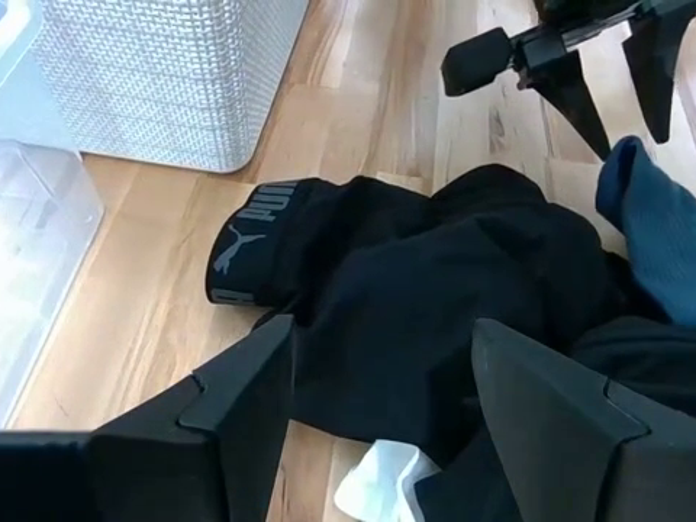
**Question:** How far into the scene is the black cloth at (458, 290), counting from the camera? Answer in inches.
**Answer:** about 9.2 in

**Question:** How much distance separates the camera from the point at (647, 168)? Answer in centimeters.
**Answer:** about 30.0 cm

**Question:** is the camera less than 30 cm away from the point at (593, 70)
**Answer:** no

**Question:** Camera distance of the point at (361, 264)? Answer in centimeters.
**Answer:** about 25.4 cm

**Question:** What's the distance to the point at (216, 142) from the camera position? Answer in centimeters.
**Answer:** about 32.9 cm

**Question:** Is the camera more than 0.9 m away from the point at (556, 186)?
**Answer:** no

